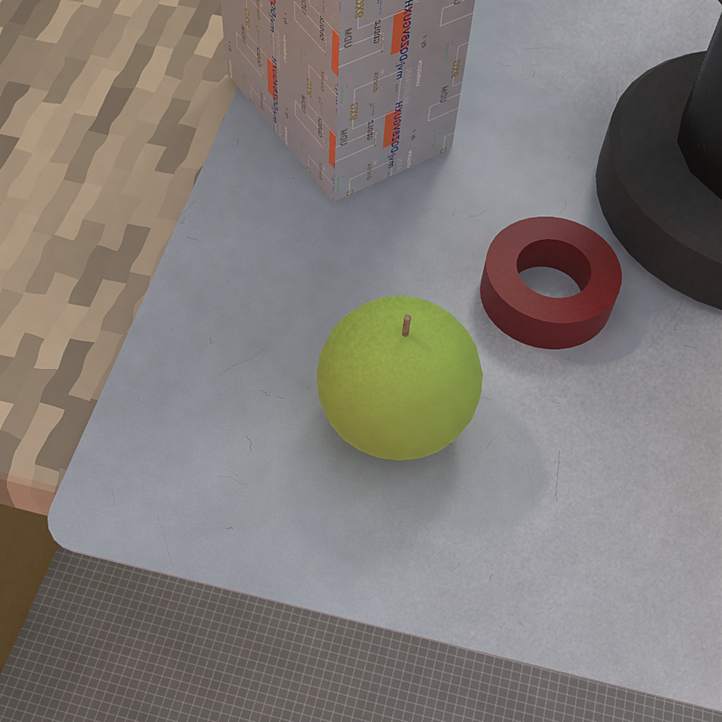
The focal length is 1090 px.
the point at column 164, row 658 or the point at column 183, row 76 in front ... point at column 183, row 76
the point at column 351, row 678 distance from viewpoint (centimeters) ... 116.1
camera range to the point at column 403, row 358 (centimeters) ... 38.9
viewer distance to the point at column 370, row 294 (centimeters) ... 47.6
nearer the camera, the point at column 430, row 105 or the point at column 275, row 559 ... point at column 275, row 559
